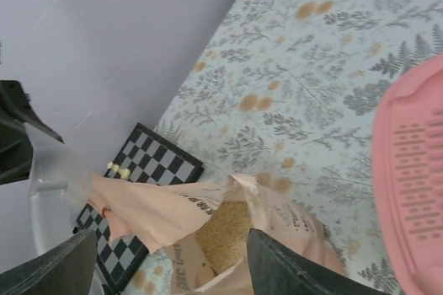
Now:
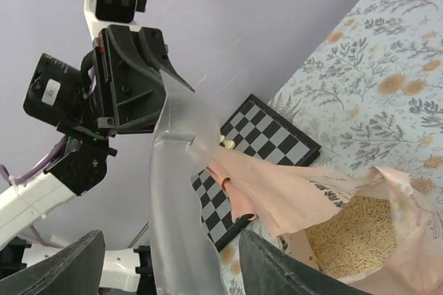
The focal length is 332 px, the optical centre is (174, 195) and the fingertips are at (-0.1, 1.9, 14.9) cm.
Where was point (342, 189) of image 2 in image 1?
[212, 198]
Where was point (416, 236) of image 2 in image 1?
[265, 227]
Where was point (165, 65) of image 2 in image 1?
[29, 115]
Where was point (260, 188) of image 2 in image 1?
[139, 210]
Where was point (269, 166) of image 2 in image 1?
[149, 189]
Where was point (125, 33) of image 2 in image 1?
out of view
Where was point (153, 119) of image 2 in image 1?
[27, 168]
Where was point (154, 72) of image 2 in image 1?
[19, 124]
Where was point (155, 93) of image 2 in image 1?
[24, 143]
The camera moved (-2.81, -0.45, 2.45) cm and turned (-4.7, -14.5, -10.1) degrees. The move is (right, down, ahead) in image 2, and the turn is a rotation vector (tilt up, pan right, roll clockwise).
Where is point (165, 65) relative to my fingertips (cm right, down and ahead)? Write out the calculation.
In image 1: (29, 115)
Lens distortion: small
Corrected for the turn = (29, 115) rotated by (4.7, 14.5, 10.1) degrees = (136, 76)
Parallax in x = 136 - 165 = -29 px
Pixels from centre = 136 - 174 = -38 px
Depth = (focal length · move right - pixels from centre · move ahead) / parallax = (332 · (-2.81) - (-38) · 2.45) / (-29) = (-932.92 - (-93.1)) / (-29) = -839.82 / (-29) = 29.0 cm
Right of the camera = (x - centre x) · depth / focal length = (165 - 174) · 29.0 / 332 = -0.8 cm
Down from the camera = (y - centre y) · depth / focal length = (65 - 195) · 29.0 / 332 = -11.4 cm
Offset = (right, down, depth) - fingertips = (-0.8, -11.4, 29.0) - (-0.1, 1.9, 14.9) = (-0.7, -13.3, 14.1) cm
Is that point where the fingertips would close? no
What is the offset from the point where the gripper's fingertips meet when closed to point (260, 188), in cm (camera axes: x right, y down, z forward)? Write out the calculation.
In image 1: (139, 210)
Lens distortion: small
Corrected for the turn = (139, 210) rotated by (4.7, 14.5, 10.1) degrees = (223, 184)
Parallax in x = 223 - 260 = -37 px
Pixels from centre = 223 - 174 = 49 px
Depth = (focal length · move right - pixels from centre · move ahead) / parallax = (332 · (-2.81) - 49 · 2.45) / (-37) = (-932.92 - 120.05) / (-37) = -1052.97 / (-37) = 28.5 cm
Right of the camera = (x - centre x) · depth / focal length = (260 - 174) · 28.5 / 332 = 7.4 cm
Down from the camera = (y - centre y) · depth / focal length = (188 - 195) · 28.5 / 332 = -0.6 cm
Offset = (right, down, depth) - fingertips = (7.4, -0.6, 28.5) - (-0.1, 1.9, 14.9) = (7.5, -2.5, 13.6) cm
Is that point where the fingertips would close? no
